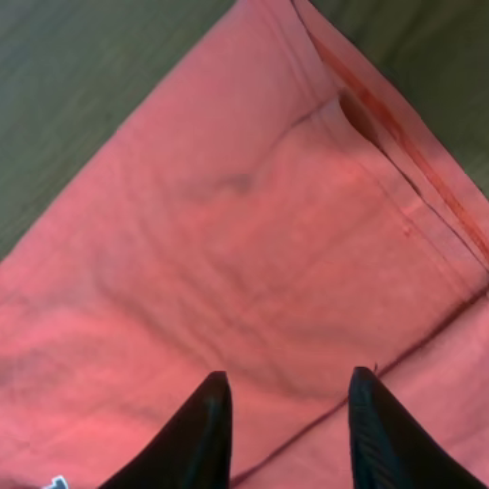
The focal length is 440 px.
Q: Tell me the gap between the fingertips and the cloth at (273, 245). A rough figure will do.
A: 0.17 m.
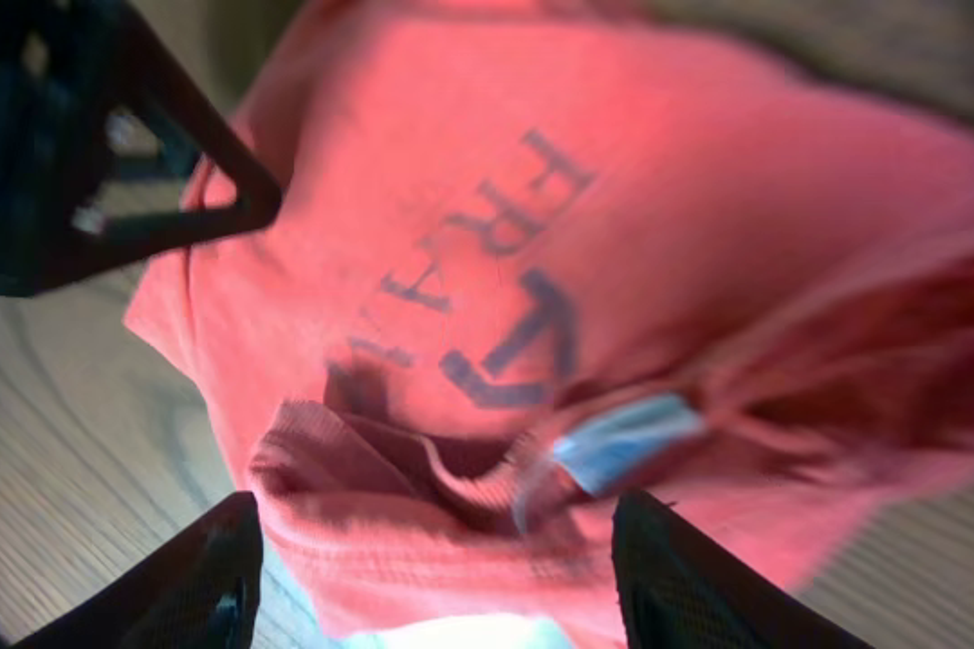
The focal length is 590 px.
Q: Tell me the gap between the fingertips and the cloth at (608, 219). A rough figure will do.
A: 0.12 m.
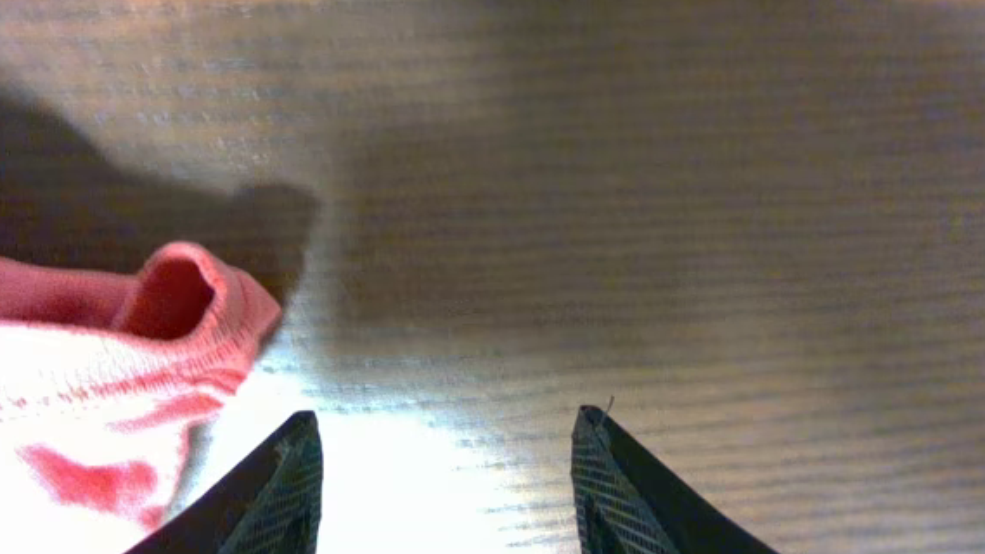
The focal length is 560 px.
Q: Tell me the gap between the fingertips and the cloth at (64, 366). A rough figure will do.
A: 0.07 m.
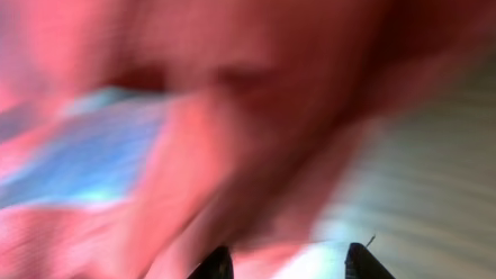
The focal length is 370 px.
Q: Tell me the gap between the fingertips and the cloth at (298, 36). A rough figure will do.
A: 0.07 m.
